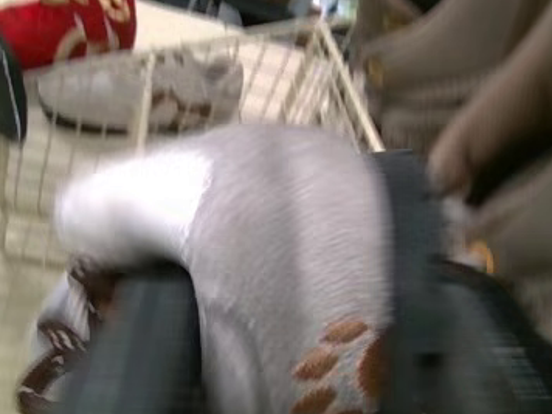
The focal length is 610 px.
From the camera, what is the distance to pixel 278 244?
79 millimetres

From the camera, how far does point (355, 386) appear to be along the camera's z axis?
78mm

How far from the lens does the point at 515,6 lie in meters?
0.179

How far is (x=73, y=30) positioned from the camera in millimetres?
492

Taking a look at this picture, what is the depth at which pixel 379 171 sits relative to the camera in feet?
0.312

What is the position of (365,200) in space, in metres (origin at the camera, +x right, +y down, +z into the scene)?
(0.013, -0.001, 0.087)

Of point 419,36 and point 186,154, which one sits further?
point 419,36

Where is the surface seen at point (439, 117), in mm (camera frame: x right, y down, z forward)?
(56, -31, 211)

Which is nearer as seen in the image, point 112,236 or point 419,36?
point 112,236

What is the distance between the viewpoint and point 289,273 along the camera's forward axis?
0.078 m

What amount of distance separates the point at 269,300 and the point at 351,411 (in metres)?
0.019

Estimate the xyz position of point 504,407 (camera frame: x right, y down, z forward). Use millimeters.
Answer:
(26, 23, 68)

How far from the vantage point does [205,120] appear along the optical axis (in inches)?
19.60

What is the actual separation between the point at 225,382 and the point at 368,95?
0.178 metres

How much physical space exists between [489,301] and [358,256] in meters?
0.019

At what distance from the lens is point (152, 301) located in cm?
7.5

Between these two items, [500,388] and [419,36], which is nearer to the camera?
[500,388]

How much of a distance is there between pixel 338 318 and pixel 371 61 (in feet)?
0.507

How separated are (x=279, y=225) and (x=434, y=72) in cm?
13.6

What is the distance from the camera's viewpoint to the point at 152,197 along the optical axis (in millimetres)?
83
